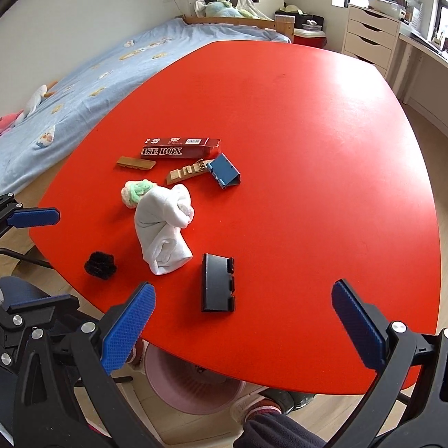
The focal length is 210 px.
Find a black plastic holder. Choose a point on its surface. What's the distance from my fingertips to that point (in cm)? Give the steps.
Where the fingertips would meet: at (243, 282), depth ≈ 12.9 cm
Black plastic holder: at (217, 282), depth ≈ 14.2 cm
Ahead = object depth - fingertip depth = 14.2 - 12.9 = 1.3 cm
Right of the fingertips ≈ -1.7 cm
Down from the fingertips ≈ 0.4 cm
Straight-line distance = √(ahead² + right² + down²) = √(1.3² + (-1.7)² + 0.4²) = 2.2 cm
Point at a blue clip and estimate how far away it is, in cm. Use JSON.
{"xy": [224, 171], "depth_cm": 18.7}
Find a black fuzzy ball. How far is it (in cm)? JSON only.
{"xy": [100, 264], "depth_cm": 14.2}
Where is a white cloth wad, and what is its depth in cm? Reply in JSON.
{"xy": [164, 227], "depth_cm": 15.2}
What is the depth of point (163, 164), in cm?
21.5
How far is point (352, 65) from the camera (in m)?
0.37
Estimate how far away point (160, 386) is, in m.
0.32
